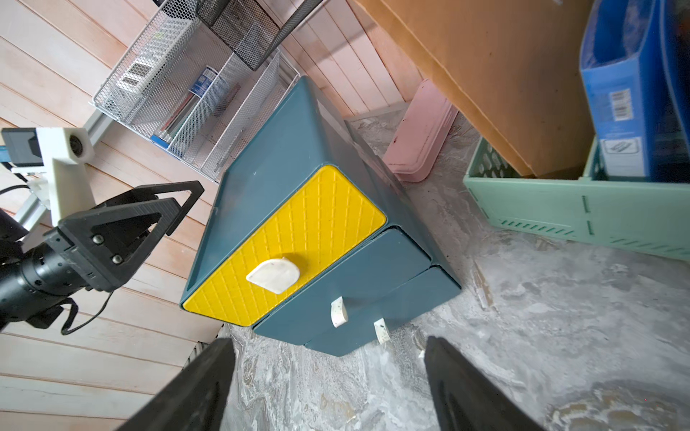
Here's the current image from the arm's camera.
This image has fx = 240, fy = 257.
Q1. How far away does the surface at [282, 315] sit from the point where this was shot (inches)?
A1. 9.6 inches

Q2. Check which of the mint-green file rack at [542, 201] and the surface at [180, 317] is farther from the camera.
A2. the surface at [180, 317]

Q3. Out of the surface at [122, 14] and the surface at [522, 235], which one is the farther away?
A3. the surface at [122, 14]

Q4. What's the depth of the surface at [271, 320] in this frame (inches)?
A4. 9.6 inches

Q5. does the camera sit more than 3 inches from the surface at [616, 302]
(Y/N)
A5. Y

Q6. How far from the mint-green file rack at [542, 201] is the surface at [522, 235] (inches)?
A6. 2.6 inches

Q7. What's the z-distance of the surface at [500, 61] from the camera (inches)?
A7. 6.6 inches

